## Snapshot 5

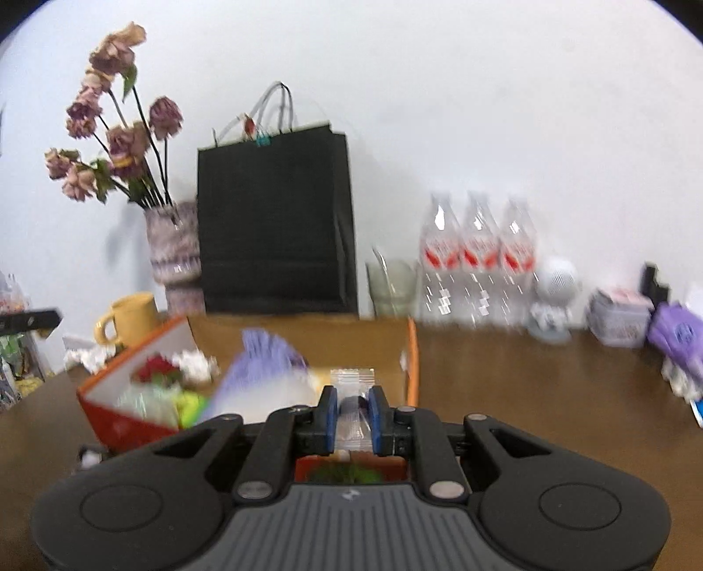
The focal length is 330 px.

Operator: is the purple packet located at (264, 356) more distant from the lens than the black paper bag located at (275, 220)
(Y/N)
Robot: N
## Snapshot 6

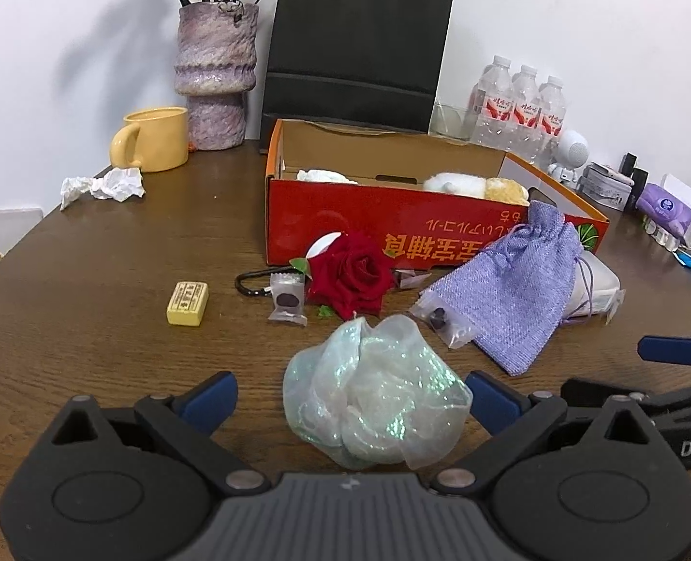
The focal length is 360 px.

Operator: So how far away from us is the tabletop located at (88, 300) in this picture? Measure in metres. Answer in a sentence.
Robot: Seen from the camera, the tabletop located at (88, 300) lies at a depth of 0.216 m.
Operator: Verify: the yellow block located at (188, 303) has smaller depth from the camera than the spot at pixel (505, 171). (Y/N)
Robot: Y
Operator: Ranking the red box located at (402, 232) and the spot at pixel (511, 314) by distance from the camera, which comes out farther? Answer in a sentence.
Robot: For the red box located at (402, 232) versus the spot at pixel (511, 314), the deeper object is the red box located at (402, 232).
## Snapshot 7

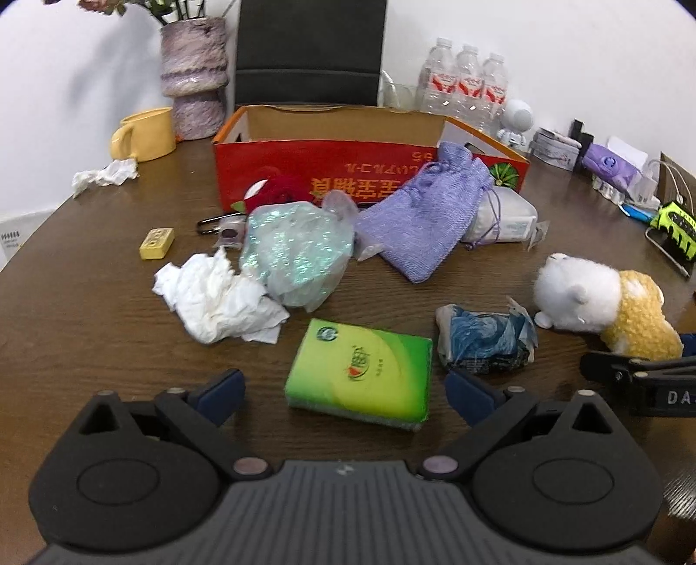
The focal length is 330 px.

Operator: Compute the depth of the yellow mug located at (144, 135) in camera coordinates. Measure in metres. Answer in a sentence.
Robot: Measured from the camera, the yellow mug located at (144, 135) is 0.402 m away.
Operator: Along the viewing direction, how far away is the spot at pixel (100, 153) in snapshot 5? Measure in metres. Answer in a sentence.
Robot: The spot at pixel (100, 153) in snapshot 5 has a depth from the camera of 0.602 m.
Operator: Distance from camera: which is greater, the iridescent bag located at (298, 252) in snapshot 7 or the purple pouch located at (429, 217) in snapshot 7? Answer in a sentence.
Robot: Of the two, the iridescent bag located at (298, 252) in snapshot 7 and the purple pouch located at (429, 217) in snapshot 7, the farther is the purple pouch.
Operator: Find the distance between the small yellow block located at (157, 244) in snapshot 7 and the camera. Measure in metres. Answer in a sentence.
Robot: The camera is separated from the small yellow block located at (157, 244) in snapshot 7 by 0.233 m.
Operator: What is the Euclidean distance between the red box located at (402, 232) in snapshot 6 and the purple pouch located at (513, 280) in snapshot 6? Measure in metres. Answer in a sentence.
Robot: The distance separating the red box located at (402, 232) in snapshot 6 and the purple pouch located at (513, 280) in snapshot 6 is roughly 0.092 m.
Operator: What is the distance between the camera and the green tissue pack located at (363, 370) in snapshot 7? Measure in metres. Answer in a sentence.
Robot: The estimated depth of the green tissue pack located at (363, 370) in snapshot 7 from the camera is 0.150 m.
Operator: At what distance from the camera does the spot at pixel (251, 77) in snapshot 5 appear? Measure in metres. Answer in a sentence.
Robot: The z-distance from the camera to the spot at pixel (251, 77) in snapshot 5 is 0.483 m.
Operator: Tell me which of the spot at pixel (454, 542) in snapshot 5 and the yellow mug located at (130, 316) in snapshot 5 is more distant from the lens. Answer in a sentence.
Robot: Of the spot at pixel (454, 542) in snapshot 5 and the yellow mug located at (130, 316) in snapshot 5, the one sitting further away is the yellow mug located at (130, 316) in snapshot 5.
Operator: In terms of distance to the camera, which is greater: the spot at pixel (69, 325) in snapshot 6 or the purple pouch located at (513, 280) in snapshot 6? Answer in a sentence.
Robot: Of the spot at pixel (69, 325) in snapshot 6 and the purple pouch located at (513, 280) in snapshot 6, the more distant from the viewpoint is the purple pouch located at (513, 280) in snapshot 6.
